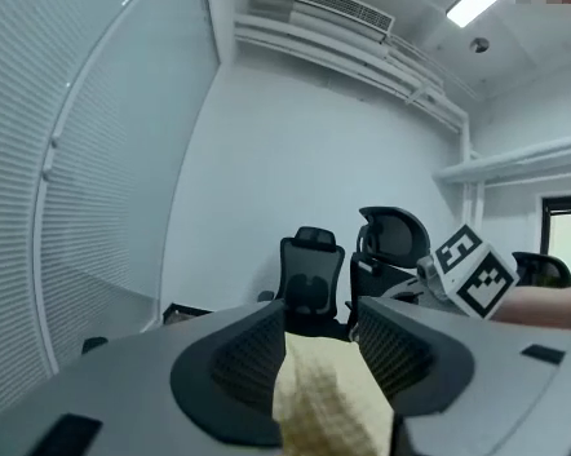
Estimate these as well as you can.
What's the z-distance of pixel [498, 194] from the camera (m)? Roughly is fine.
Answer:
1.4 m
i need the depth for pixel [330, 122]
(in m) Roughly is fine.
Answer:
1.8 m
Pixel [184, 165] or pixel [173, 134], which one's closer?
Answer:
Pixel [173, 134]
